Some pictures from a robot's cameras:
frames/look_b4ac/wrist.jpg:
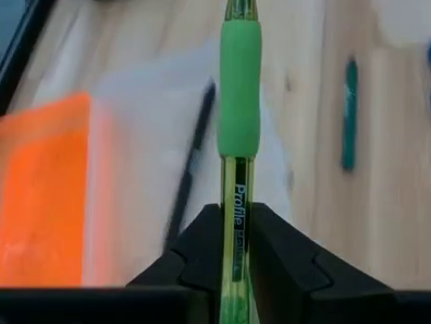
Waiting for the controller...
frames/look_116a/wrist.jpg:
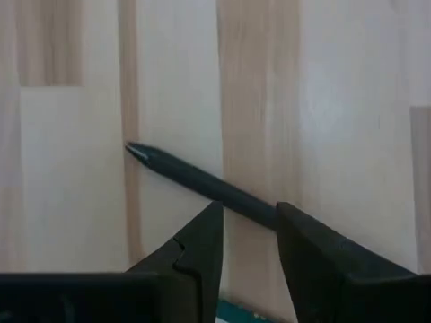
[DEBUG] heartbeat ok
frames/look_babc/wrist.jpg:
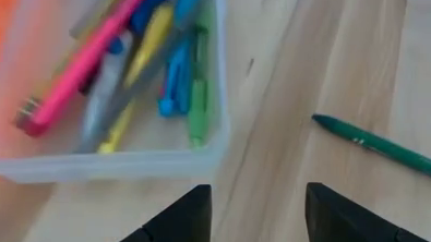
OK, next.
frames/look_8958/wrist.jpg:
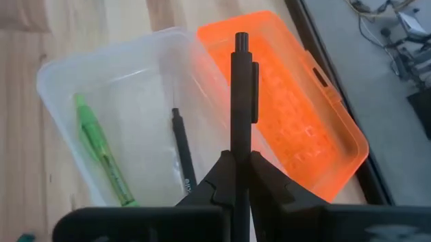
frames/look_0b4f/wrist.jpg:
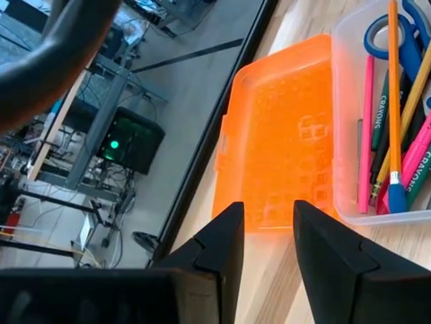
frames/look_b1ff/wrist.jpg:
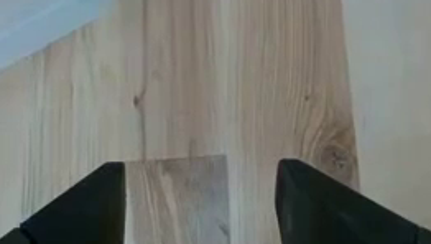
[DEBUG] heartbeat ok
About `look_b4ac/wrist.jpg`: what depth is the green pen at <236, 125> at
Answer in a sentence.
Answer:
The depth is 9.0 cm.
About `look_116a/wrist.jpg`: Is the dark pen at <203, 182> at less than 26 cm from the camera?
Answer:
Yep
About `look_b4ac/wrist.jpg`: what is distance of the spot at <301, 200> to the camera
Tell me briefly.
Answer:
Somewhere near 23.2 cm.
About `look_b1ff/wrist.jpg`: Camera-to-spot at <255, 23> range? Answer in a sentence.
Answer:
I'd say 20.0 cm.
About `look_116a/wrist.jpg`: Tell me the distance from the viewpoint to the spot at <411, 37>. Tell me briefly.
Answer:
About 13.5 cm from the camera.
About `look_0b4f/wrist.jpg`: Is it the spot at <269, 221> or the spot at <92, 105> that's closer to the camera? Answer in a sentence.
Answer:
The spot at <269, 221> is nearer the lens.
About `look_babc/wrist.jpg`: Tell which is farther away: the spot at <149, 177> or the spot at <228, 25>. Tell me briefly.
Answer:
The spot at <228, 25>.
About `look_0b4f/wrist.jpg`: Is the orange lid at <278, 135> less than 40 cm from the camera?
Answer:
Yep
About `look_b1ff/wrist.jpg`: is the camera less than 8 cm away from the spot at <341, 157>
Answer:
Nope
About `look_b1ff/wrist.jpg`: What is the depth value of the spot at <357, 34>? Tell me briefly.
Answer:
Estimated at 18.8 cm.
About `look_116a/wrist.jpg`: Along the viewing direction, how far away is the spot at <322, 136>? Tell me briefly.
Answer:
Maybe 13.3 cm.
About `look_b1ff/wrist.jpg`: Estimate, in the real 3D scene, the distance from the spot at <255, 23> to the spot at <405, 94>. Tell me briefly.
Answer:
5.8 cm or so.
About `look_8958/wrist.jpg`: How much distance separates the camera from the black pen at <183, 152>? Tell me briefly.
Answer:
19.5 cm or so.
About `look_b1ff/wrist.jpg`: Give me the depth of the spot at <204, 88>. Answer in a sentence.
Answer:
Its depth is about 20.1 cm.
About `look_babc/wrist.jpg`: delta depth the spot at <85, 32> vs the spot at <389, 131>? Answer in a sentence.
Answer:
I'd say 3.5 cm.
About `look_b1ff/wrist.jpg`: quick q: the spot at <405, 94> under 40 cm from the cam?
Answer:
Yep
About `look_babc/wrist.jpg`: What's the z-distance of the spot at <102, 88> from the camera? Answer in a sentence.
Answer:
The depth is 22.7 cm.
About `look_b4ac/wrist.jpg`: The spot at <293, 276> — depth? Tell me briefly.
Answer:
6.4 cm or so.
